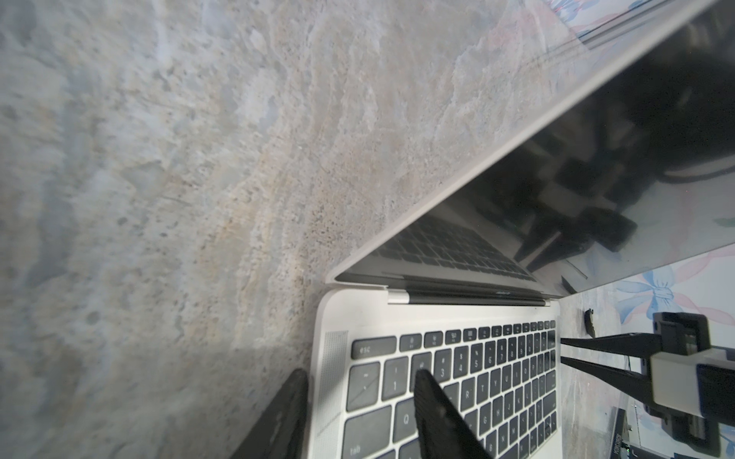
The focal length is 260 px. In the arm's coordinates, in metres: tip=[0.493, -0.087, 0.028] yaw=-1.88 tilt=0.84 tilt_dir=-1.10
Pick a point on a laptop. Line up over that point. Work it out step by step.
Laptop: pixel (595, 169)
Spot straight below the gripper: (353, 373)
Error right in the picture ≈ 0.021 m
Error up in the picture ≈ 0.061 m
Picture right, in the arm's axes = (cos(yaw), sin(yaw)) = (cos(-1.88), sin(-1.88)) = (-0.304, -0.953)
Picture up, in the arm's axes = (-sin(yaw), cos(yaw)) = (0.953, -0.304)
Move = error right * picture right + error up * picture up = 0.021 * (-0.304, -0.953) + 0.061 * (0.953, -0.304) = (0.052, -0.039) m
New position = tip + move = (0.493, -0.087) + (0.052, -0.039) = (0.545, -0.126) m
Length of the move = sqrt(0.052^2 + (-0.039)^2) = 0.065 m
Lined up already (within 0.02 m)? 0.065 >= 0.02, so no
